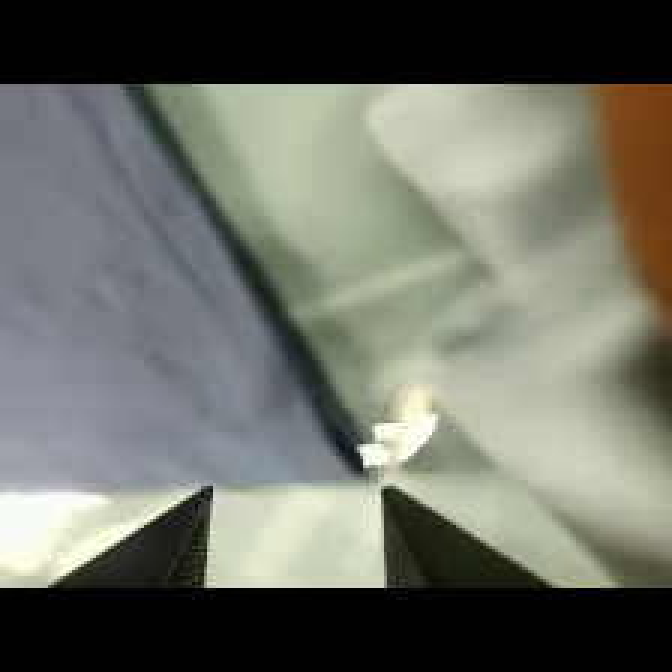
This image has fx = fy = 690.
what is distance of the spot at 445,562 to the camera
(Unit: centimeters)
~14 centimeters
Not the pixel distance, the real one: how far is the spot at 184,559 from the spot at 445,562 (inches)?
~2 inches
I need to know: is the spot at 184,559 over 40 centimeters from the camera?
no
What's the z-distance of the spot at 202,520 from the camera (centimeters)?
~18 centimeters
